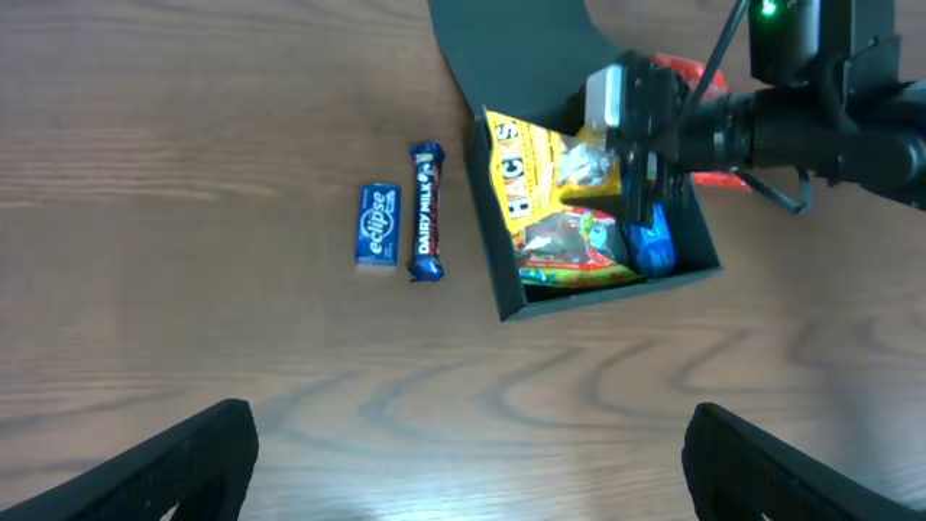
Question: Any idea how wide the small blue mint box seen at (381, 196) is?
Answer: 3.7 cm.

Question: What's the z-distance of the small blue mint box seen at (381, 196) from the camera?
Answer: 46.2 cm.

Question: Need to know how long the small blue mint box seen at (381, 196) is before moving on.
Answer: 8.0 cm.

